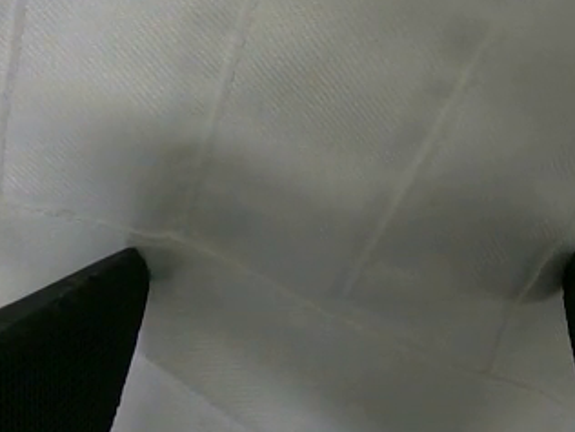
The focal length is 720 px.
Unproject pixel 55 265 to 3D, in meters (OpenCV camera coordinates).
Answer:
(-0.048, 0.010, 0.157)

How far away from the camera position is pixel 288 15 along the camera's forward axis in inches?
5.23

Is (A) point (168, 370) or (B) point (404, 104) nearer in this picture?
(B) point (404, 104)

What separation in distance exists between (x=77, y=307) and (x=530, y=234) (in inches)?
3.34

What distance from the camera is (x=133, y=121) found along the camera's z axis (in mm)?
143

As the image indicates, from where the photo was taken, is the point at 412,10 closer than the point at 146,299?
Yes

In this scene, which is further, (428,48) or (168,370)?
(168,370)

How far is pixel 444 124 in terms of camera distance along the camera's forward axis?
13.4cm

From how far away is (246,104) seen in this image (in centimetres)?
13.8

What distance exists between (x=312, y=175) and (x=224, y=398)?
0.06m

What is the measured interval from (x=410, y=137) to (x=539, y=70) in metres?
0.03

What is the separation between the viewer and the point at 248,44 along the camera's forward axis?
0.14 metres

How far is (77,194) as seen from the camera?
150 millimetres

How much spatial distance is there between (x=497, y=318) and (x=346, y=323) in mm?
31

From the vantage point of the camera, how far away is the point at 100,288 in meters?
0.13

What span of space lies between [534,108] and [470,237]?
0.093 feet

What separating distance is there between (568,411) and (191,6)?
0.12 m

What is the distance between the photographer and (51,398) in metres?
0.11

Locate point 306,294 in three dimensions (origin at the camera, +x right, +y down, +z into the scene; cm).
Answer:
(0.4, 1.6, 14.9)

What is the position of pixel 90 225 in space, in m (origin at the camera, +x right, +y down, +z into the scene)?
(-0.040, 0.002, 0.153)

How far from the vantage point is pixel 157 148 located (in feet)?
0.47
